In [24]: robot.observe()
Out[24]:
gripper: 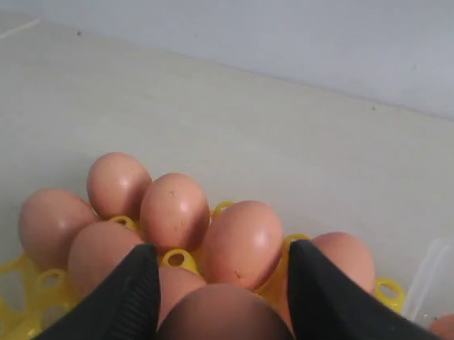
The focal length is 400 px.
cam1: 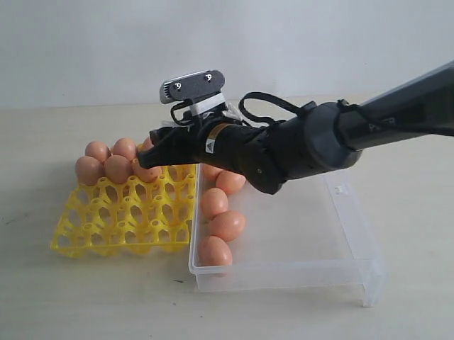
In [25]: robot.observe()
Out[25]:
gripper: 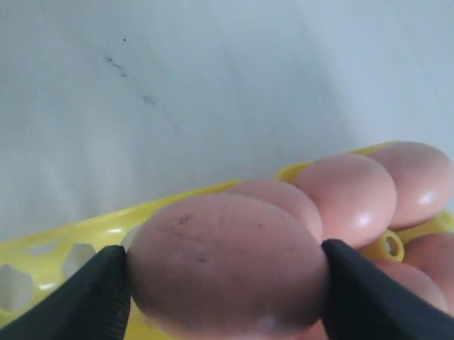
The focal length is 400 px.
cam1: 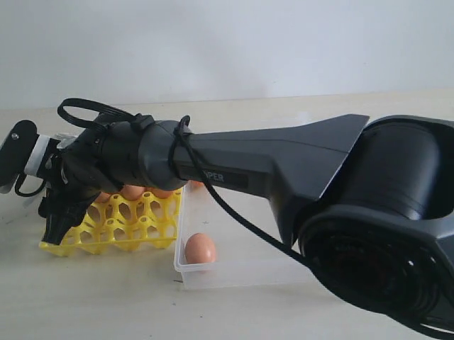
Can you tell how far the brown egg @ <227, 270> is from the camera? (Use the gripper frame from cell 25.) 95 mm
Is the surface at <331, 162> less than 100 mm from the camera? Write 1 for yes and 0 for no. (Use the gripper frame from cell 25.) 0
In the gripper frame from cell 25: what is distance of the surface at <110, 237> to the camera 155 mm
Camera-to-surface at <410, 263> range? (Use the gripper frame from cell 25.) 196 mm
